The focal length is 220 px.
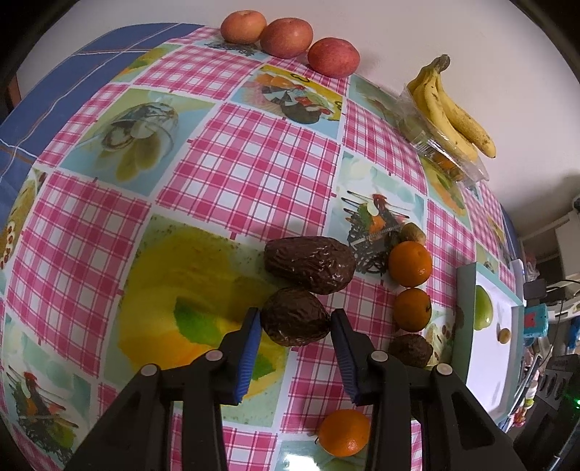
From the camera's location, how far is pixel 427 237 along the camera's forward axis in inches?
8.58

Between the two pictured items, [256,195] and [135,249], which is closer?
[135,249]

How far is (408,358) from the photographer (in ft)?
0.46

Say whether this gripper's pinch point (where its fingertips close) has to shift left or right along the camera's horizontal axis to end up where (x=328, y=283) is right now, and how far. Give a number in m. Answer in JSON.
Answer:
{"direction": "right", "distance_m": 0.021}

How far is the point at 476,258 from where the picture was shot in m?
0.25

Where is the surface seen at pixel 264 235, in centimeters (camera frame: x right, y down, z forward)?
(-2.0, -1.3, 15.1)

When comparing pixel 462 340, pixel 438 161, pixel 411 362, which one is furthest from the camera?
pixel 438 161

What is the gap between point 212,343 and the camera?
0.394 feet

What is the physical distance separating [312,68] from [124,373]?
16.29 inches

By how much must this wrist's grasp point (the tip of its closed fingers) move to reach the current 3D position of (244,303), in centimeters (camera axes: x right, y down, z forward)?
(-3.0, -0.4, 0.4)

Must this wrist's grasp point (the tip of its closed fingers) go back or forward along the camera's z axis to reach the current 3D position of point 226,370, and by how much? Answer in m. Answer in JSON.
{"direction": "back", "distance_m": 0.061}

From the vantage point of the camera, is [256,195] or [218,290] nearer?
[218,290]

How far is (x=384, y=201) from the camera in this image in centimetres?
20.3

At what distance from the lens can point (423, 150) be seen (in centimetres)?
26.6

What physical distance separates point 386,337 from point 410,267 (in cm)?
6.0

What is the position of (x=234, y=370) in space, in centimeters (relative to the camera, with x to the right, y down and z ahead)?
(-2.1, 4.0, 6.9)

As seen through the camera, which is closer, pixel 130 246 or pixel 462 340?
pixel 130 246

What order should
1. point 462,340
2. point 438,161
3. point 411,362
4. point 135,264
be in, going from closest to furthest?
1. point 135,264
2. point 411,362
3. point 462,340
4. point 438,161

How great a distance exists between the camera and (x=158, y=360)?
105 millimetres

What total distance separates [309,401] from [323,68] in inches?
15.44

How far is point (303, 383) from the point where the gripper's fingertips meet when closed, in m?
0.05

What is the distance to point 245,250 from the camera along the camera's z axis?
14.4 cm

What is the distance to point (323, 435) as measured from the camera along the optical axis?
0.351 feet

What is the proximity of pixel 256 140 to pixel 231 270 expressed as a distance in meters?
0.11

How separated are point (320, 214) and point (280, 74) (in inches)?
8.06

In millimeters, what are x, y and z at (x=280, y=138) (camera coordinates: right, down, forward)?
(-12, -104, 180)

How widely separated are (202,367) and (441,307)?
235 mm
